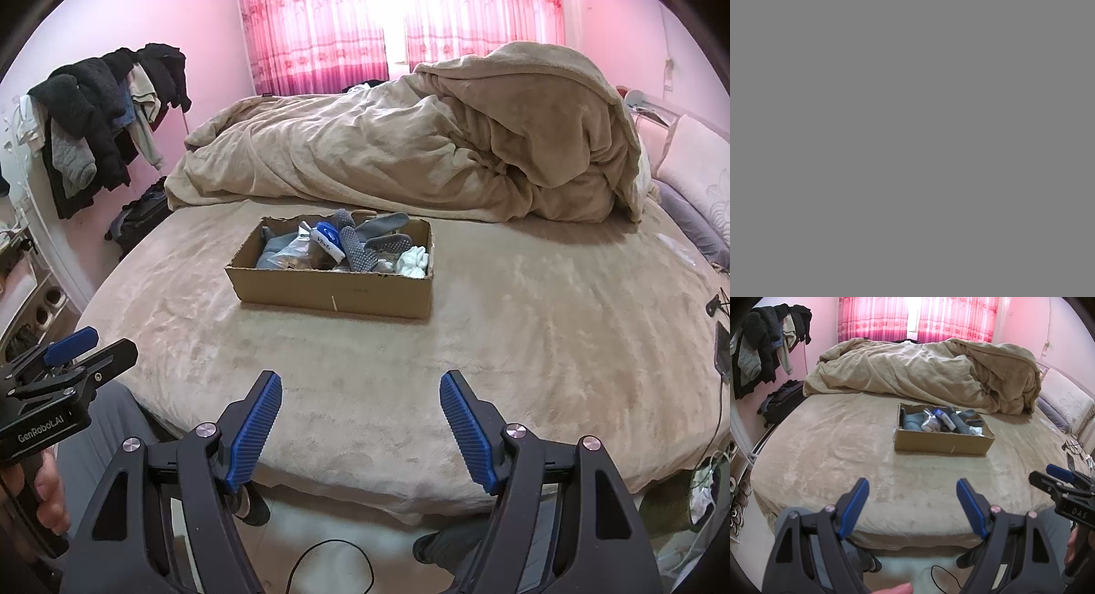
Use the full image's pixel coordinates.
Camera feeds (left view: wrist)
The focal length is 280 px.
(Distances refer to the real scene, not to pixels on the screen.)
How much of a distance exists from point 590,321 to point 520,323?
0.123 metres

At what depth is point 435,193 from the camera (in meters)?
0.485

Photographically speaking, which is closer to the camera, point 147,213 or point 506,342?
point 506,342

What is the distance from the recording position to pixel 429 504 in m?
0.226

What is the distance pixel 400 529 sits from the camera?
0.514 metres

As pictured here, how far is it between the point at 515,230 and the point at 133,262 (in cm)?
83.8

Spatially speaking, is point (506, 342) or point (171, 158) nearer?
point (506, 342)

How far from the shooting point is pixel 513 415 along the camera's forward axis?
23.9 cm

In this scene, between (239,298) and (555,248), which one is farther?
(555,248)

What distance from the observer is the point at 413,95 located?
546 millimetres

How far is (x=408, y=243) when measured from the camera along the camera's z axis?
31.4 cm

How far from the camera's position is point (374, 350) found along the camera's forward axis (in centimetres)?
31.1

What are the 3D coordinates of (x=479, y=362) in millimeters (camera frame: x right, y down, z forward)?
(130, 69, 286)

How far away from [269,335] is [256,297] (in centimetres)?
6.1

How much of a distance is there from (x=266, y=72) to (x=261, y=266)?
116.41 inches

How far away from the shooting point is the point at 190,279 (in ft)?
1.409

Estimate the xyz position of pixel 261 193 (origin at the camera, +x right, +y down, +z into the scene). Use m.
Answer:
(-0.237, -0.252, 0.611)
